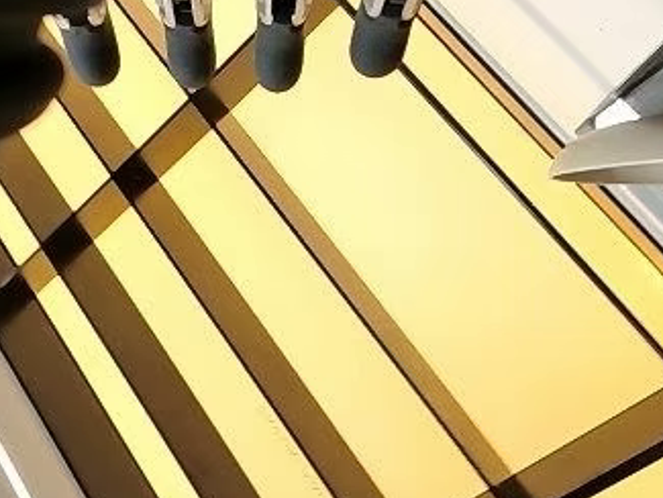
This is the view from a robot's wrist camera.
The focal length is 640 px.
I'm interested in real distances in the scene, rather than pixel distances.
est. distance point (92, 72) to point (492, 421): 59.7 centimetres
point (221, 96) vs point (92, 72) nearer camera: point (92, 72)
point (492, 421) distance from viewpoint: 67.0 centimetres
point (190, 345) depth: 77.7 centimetres
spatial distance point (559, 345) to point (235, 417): 35.4 centimetres
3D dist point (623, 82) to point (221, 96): 46.3 centimetres
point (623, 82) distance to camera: 34.7 centimetres
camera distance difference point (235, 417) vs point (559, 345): 11.6 centimetres
